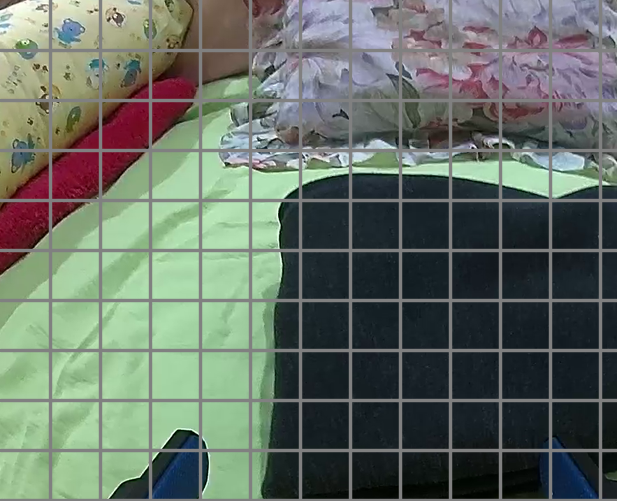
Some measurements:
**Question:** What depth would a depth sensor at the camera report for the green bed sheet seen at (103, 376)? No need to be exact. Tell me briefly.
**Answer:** 220 mm, roughly.

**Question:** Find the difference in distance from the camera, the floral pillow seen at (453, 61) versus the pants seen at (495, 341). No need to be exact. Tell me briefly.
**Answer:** Estimated 221 mm.

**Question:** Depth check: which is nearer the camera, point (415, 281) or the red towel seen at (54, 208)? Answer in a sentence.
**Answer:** That would be point (415, 281).

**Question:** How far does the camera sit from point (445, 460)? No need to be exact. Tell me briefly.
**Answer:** About 113 mm from the camera.

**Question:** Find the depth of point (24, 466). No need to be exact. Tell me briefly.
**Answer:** Depth: 174 mm.

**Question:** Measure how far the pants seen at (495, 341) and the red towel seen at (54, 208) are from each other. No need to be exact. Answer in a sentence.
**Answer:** It comes to 415 mm.

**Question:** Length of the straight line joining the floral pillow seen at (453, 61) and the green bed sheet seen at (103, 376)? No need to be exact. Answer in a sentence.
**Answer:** It comes to 376 mm.

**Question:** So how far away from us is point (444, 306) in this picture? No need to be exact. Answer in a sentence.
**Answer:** It's 153 mm away.

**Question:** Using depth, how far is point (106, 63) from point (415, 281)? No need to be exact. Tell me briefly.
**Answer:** Looks like 444 mm.

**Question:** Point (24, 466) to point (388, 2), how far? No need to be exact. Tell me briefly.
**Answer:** 482 mm or so.

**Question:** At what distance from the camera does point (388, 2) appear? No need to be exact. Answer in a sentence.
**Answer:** Its depth is about 389 mm.

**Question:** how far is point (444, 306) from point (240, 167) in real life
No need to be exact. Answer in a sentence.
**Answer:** It's about 297 mm.

